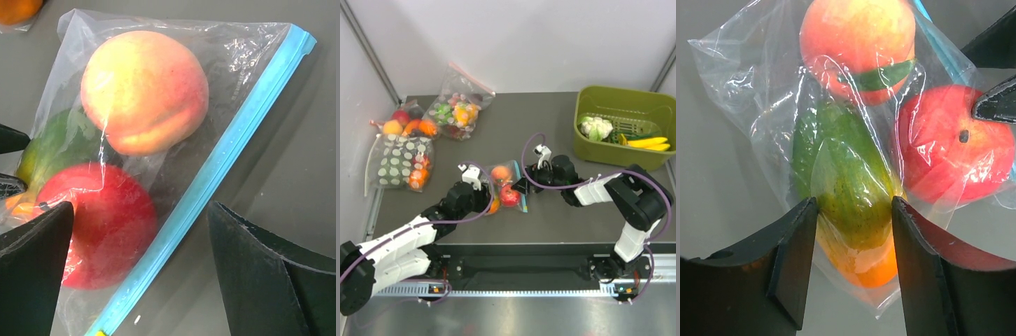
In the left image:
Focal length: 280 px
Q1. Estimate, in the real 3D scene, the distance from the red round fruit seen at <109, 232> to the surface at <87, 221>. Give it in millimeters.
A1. Approximately 13 mm

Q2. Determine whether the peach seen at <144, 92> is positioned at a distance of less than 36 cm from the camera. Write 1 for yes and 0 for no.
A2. 1

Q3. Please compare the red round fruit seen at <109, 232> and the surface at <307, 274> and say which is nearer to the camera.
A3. The surface at <307, 274>

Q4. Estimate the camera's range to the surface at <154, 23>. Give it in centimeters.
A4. Approximately 23.4 cm

